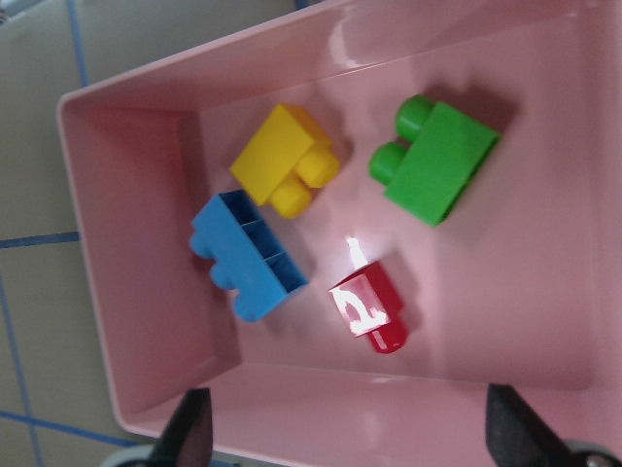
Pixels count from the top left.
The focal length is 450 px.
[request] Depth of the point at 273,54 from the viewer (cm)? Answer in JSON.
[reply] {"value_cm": 25.6}
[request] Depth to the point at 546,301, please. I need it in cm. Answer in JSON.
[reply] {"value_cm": 27.6}
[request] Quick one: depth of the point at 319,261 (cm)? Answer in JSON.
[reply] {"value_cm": 34.8}
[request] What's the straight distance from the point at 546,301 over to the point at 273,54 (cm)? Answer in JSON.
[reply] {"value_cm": 21.9}
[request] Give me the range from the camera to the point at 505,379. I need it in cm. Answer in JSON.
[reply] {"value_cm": 29.6}
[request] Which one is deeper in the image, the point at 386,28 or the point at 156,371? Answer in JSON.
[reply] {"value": "point at 156,371"}
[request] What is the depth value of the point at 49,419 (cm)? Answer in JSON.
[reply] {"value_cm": 58.2}
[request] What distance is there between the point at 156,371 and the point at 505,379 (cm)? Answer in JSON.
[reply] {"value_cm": 25.9}
